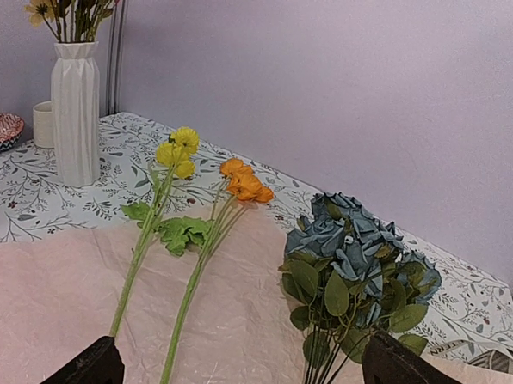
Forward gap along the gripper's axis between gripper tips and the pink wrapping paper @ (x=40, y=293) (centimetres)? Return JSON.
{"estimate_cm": 13.9}

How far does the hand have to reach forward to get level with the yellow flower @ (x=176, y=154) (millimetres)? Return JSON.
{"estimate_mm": 403}

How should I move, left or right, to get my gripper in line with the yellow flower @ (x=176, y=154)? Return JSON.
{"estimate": "left"}

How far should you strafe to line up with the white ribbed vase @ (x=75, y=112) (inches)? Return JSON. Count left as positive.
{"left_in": 9.7}

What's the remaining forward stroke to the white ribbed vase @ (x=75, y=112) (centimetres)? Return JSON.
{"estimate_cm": 34.3}

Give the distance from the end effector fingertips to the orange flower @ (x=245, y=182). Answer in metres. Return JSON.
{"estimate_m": 0.405}

